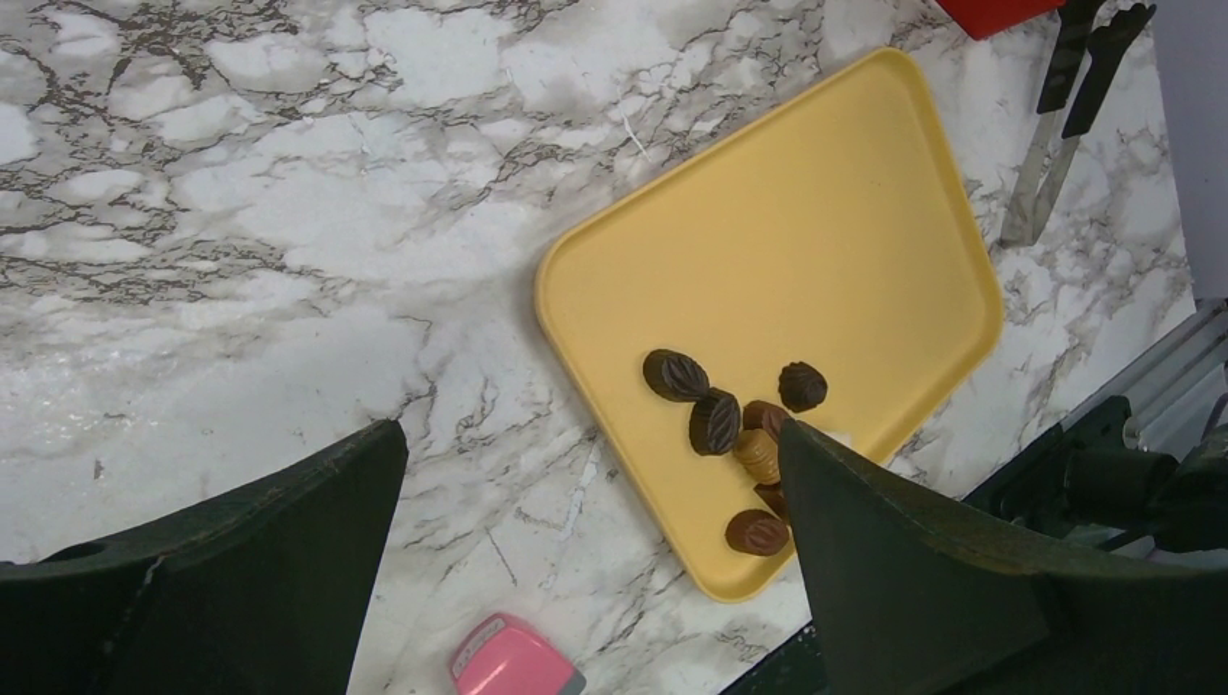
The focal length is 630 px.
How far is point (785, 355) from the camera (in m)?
0.365
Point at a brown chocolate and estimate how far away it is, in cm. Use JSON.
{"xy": [804, 384], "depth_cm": 35.6}
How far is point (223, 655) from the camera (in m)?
0.080
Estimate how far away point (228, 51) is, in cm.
23.6
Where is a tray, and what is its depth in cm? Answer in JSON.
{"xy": [795, 252], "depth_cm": 36.7}
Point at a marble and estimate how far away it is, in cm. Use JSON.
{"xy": [300, 173], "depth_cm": 24.8}
